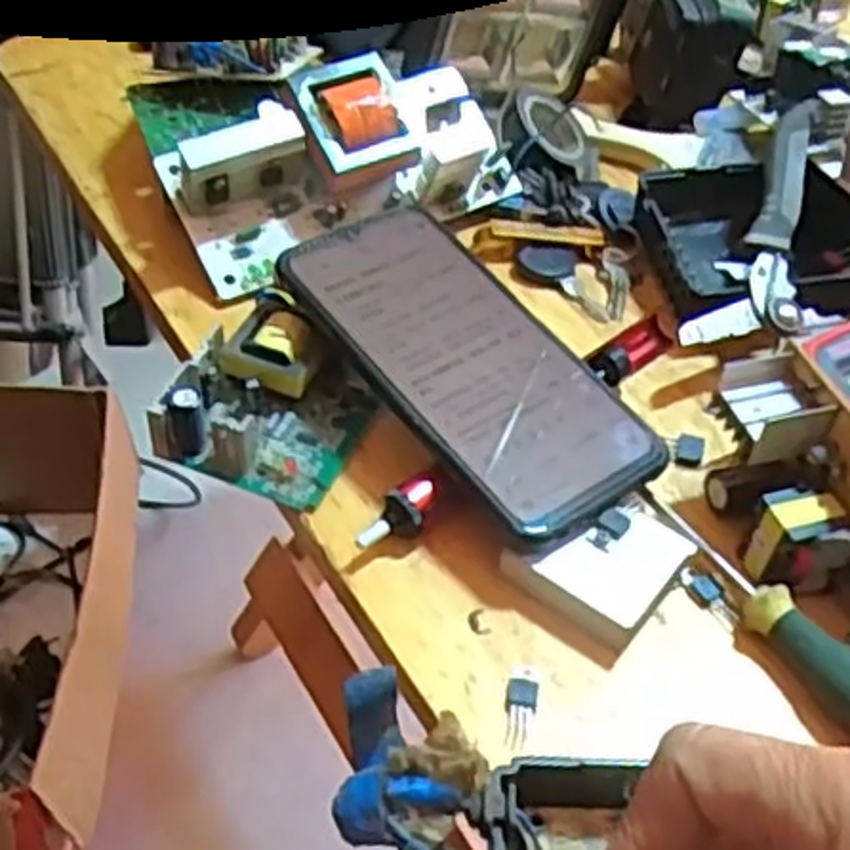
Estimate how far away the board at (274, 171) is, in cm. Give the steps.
Edges: (167, 202), (464, 77)
Real size across the line of sight ≈ 15.6 cm
Apparent size = √((464 - 167)² + (202 - 77)²) = 322 px
Focal length ≈ 1100 px
Distance from the camera = focal length · real size / apparent size = 1100 · 15.6 / 322 = 53.3 cm
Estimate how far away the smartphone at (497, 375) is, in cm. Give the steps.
Edges: (331, 230), (609, 507)
Real size across the line of sight ≈ 15.5 cm
Apparent size = √((609 - 331)² + (507 - 230)²) = 392 px
Distance from the camera = focal length · real size / apparent size = 1100 · 15.5 / 392 = 43.5 cm
